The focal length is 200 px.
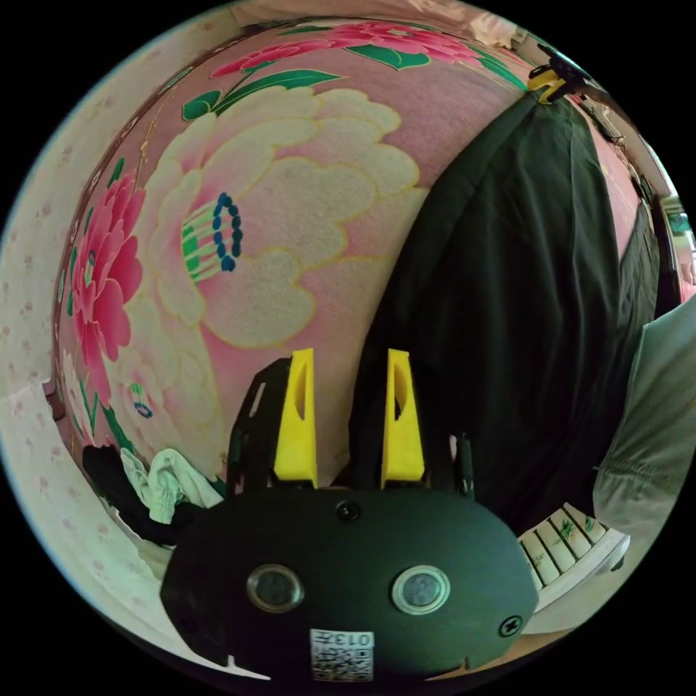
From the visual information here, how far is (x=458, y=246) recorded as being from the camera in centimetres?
13.7

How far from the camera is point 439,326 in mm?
149

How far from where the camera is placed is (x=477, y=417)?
154 mm

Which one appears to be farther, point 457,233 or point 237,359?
point 237,359

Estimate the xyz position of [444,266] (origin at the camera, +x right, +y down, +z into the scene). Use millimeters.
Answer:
(73, -69, 142)

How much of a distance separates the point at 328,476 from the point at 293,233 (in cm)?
22.7

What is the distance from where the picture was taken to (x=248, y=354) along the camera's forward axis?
6.79 inches

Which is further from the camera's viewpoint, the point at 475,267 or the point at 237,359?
the point at 237,359

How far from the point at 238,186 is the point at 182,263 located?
0.333ft

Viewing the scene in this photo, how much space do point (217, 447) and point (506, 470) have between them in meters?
0.32

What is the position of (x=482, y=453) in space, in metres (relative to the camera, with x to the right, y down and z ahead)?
(0.125, 0.094, 0.158)

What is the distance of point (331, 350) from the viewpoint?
0.534 feet

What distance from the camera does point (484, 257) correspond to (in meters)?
0.13

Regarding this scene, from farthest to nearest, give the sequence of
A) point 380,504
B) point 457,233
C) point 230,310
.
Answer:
point 230,310, point 457,233, point 380,504

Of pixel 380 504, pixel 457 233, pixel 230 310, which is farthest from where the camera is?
pixel 230 310

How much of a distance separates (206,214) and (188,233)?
0.03 metres

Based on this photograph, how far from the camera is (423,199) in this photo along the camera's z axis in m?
0.13

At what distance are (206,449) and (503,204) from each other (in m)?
0.41

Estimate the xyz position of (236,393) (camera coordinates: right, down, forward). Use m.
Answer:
(-0.112, 0.038, 0.180)

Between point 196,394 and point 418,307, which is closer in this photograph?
point 418,307

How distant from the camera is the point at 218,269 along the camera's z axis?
16.3cm

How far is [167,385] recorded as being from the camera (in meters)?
0.19

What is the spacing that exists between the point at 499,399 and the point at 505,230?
0.15 meters
